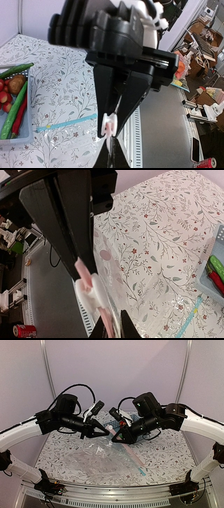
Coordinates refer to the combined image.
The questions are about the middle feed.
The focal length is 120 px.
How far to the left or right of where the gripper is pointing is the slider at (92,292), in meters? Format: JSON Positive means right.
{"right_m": -0.013}

